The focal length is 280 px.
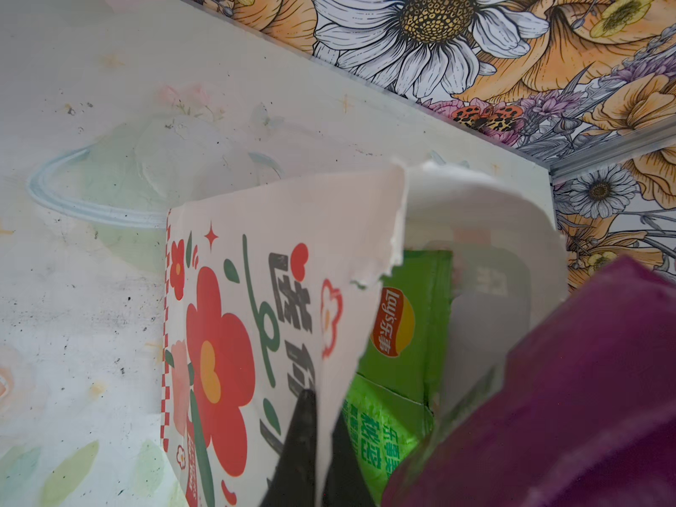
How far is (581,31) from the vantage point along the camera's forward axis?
0.445 m

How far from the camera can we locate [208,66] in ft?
1.233

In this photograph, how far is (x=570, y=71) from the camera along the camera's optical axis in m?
0.511

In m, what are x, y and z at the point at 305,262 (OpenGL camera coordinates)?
(-0.011, -0.003, -0.096)

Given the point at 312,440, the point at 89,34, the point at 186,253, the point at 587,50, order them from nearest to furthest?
the point at 312,440 → the point at 186,253 → the point at 89,34 → the point at 587,50

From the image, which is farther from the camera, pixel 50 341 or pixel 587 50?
pixel 587 50

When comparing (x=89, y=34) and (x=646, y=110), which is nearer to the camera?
(x=89, y=34)

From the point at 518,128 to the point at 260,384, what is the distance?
2.489 ft

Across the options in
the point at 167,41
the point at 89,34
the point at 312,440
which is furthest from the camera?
the point at 167,41

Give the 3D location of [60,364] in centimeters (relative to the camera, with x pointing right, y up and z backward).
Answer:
(-26.8, -10.0, -25.9)

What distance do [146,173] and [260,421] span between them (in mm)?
317

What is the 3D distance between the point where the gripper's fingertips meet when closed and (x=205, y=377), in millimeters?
115

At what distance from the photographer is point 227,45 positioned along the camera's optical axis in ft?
1.293

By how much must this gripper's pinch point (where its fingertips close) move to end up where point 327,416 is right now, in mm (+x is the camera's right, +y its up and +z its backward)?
(5, 7, 17)

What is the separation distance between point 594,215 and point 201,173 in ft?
2.880

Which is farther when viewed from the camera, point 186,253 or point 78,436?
point 78,436

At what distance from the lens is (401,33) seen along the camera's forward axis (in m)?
0.446

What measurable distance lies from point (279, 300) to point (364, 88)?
1.627 ft

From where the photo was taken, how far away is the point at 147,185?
0.318 metres

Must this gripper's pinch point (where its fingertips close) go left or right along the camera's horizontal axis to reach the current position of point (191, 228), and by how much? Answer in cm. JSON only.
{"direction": "left", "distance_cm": 10.3}

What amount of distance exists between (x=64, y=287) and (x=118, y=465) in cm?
17.2

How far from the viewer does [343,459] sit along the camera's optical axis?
68 mm

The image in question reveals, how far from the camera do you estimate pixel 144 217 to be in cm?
31.1

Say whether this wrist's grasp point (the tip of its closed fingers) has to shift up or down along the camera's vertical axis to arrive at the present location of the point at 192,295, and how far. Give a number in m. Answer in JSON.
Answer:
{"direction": "up", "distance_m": 0.020}

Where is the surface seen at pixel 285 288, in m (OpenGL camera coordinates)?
(-0.020, -0.012, -0.105)

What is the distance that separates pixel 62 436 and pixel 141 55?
40.4cm

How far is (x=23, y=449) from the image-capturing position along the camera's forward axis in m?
0.240
